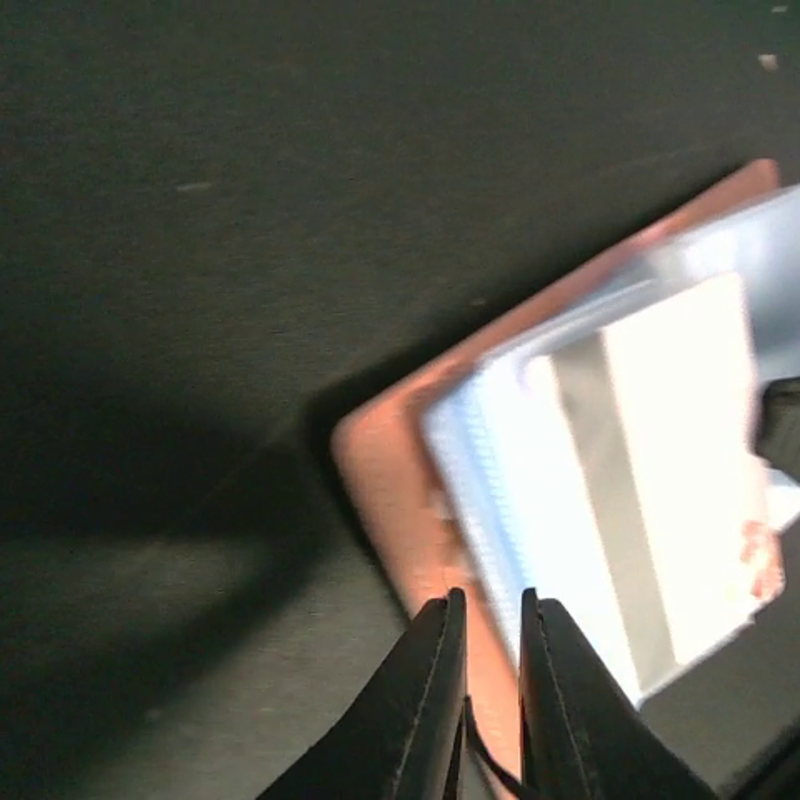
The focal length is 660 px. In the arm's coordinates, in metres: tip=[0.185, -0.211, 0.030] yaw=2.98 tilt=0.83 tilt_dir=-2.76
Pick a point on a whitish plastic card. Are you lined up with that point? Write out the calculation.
Whitish plastic card: at (672, 484)
Spot straight below the gripper: (399, 588)
Offset right in the picture ≈ 0.054 m
Offset up in the picture ≈ 0.015 m
Picture right, in the arm's axes = (cos(yaw), sin(yaw)) = (cos(2.98), sin(2.98)) = (-0.987, 0.161)
Picture up, in the arm's axes = (-sin(yaw), cos(yaw)) = (-0.161, -0.987)
Move = offset right × picture right + offset up × picture up = 0.054 × (-0.987, 0.161) + 0.015 × (-0.161, -0.987) = (-0.056, -0.006) m
Target = tip + move = (0.185, -0.211) + (-0.056, -0.006) = (0.129, -0.217) m
Length of the move = √((-0.056)² + (-0.006)²) = 0.056 m
Lined up (within 0.02 m)? 0.056 ≥ 0.02, so no
